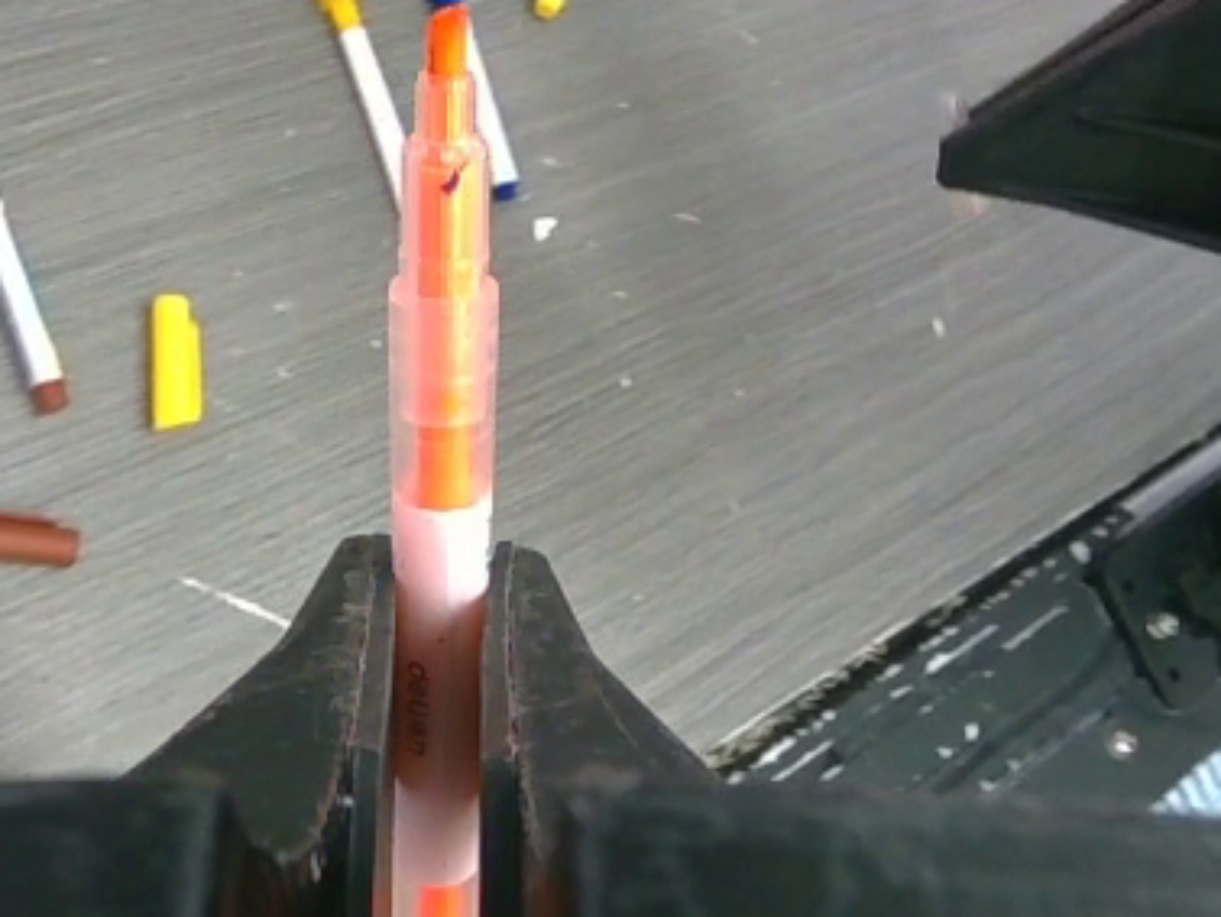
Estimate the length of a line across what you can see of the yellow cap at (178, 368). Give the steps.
True span ≈ 4.1 cm
Edges: (178, 296), (178, 426)
Span in the image = 426 - 296 = 130 px
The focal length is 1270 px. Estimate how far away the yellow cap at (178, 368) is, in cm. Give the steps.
Depth = focal length × true span / span in the image = 1270 × 4.1 / 130 = 40.1 cm
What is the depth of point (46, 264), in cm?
38.5
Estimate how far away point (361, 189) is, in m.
0.43
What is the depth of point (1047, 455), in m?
0.54
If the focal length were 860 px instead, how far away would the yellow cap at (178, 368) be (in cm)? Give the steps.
Depth = focal length × true span / span in the image = 860 × 4.1 / 130 = 27.1 cm
